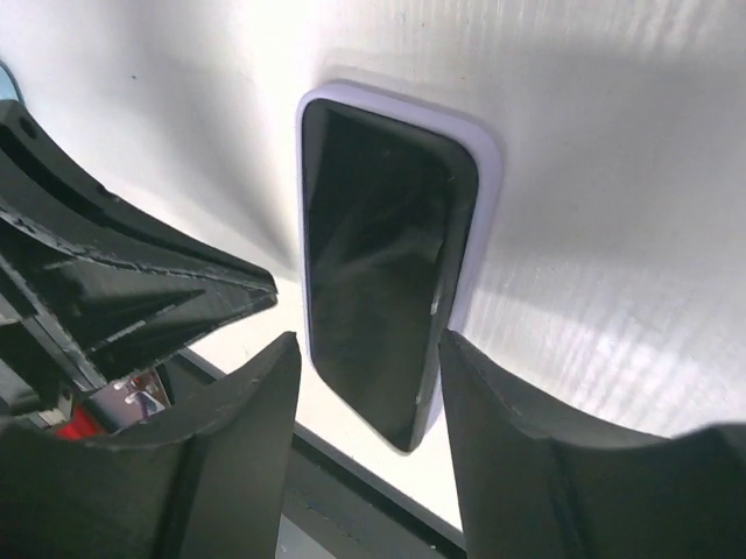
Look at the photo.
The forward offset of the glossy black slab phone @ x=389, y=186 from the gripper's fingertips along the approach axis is 3.4 cm.
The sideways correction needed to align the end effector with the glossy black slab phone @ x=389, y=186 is 0.6 cm right.
